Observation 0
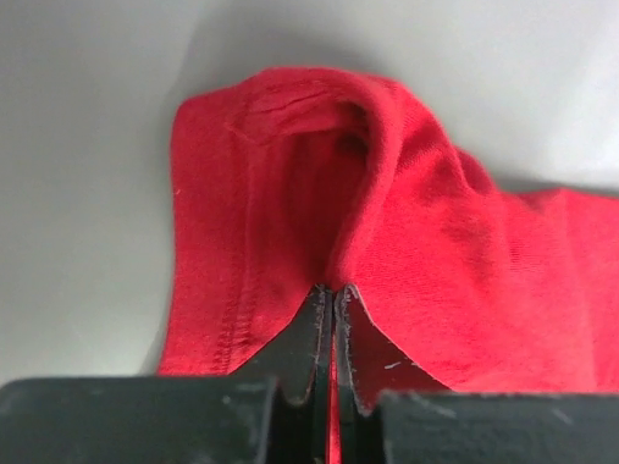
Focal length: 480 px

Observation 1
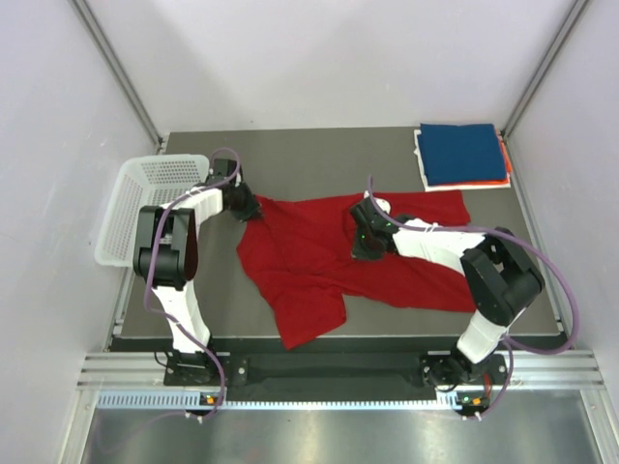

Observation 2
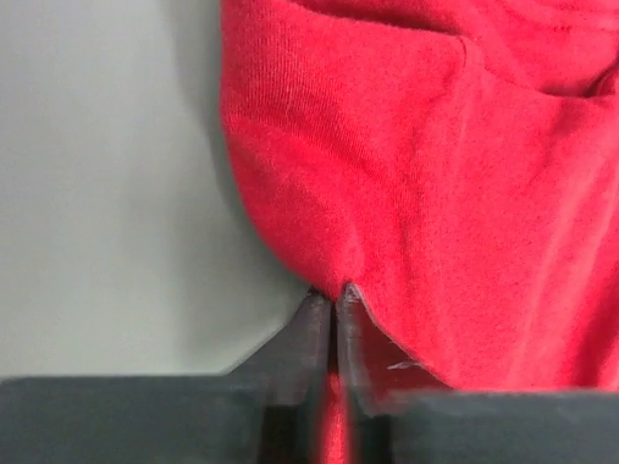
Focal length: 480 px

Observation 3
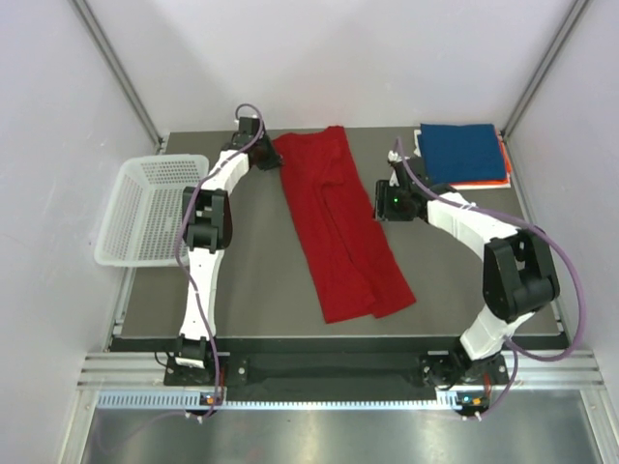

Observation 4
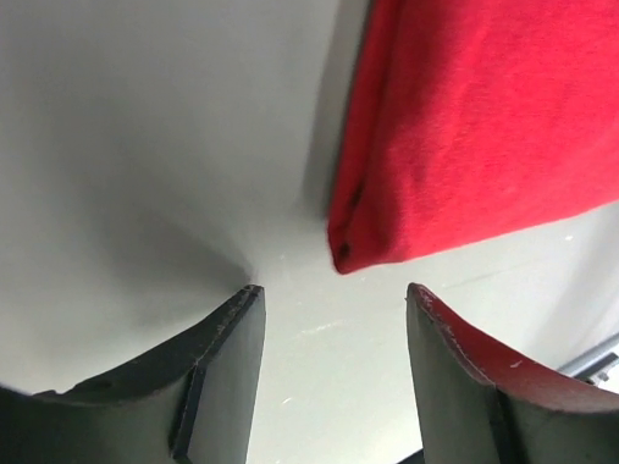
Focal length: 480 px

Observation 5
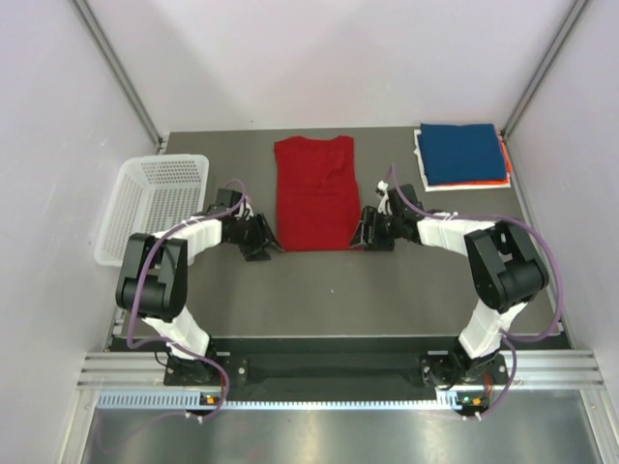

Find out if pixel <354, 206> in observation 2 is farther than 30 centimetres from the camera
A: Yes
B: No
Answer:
B
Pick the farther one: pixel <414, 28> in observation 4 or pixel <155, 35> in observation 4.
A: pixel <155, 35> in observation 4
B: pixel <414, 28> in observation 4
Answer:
B
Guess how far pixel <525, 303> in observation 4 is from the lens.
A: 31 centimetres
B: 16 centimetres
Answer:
A
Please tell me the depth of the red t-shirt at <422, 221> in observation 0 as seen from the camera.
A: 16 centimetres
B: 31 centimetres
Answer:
A
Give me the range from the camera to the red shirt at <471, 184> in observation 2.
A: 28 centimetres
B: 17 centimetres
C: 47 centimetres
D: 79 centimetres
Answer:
B
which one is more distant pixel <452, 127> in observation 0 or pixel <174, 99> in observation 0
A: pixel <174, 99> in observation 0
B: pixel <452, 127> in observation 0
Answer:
B
